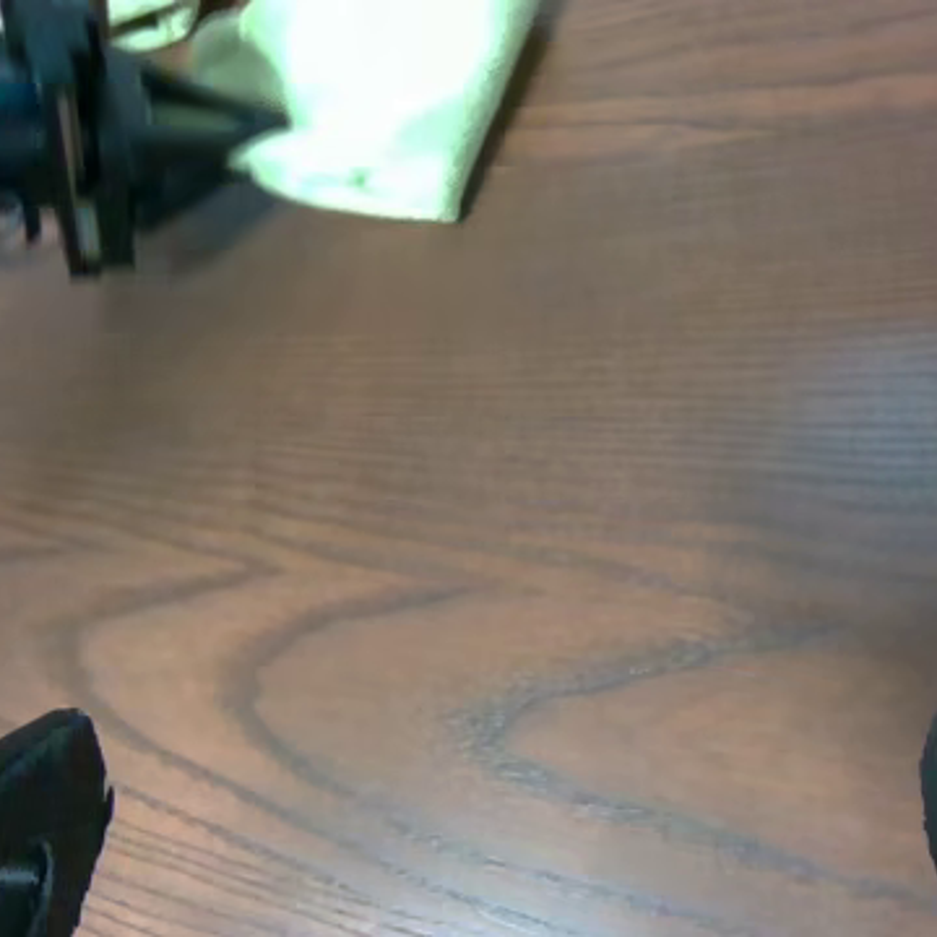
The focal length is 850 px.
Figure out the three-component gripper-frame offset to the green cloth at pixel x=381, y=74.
I can touch the green cloth with my fingertips by moving 0.052 m left, 0.074 m up and 0.328 m forward.
